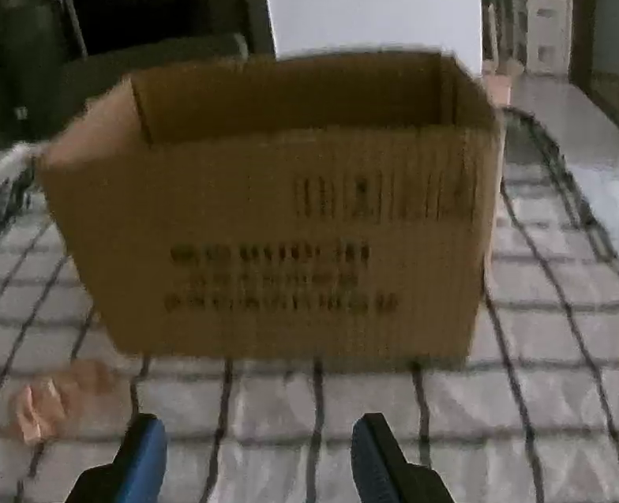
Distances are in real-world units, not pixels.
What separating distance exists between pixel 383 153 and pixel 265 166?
5.1 cm

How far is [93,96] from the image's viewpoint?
2.401 ft

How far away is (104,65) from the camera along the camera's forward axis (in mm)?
720

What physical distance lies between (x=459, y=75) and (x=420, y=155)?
11.0 centimetres

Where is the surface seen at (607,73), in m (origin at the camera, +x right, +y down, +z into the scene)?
(1.883, -1.138, 2.499)

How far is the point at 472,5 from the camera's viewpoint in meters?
1.18

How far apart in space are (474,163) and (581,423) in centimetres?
16.3

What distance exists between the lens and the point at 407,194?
0.21m

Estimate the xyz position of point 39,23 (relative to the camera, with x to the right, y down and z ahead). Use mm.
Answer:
(-930, -842, 1406)

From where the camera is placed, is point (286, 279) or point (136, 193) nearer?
point (136, 193)

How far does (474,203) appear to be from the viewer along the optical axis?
0.21m

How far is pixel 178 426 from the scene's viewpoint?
263 millimetres

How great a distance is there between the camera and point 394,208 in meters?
0.22

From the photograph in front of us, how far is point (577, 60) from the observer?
9.314 ft

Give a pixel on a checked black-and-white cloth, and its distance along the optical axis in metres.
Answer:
(527, 459), 0.224 metres

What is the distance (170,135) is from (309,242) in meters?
0.18

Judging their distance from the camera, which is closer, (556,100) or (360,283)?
(360,283)

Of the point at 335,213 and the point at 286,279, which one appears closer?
the point at 335,213
